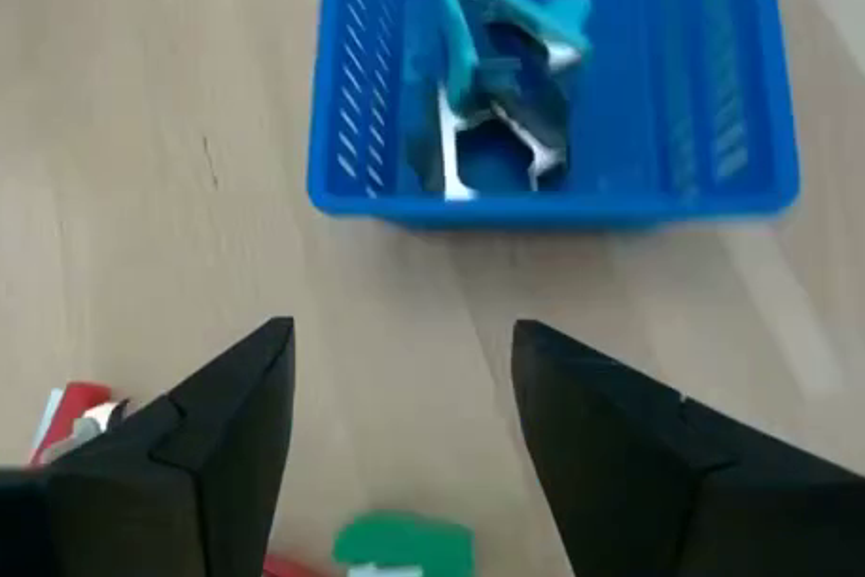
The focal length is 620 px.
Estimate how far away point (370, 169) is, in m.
0.19
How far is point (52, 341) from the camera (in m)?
0.22
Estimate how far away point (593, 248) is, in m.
0.19
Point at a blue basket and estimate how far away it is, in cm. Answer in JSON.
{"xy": [684, 129], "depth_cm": 18.5}
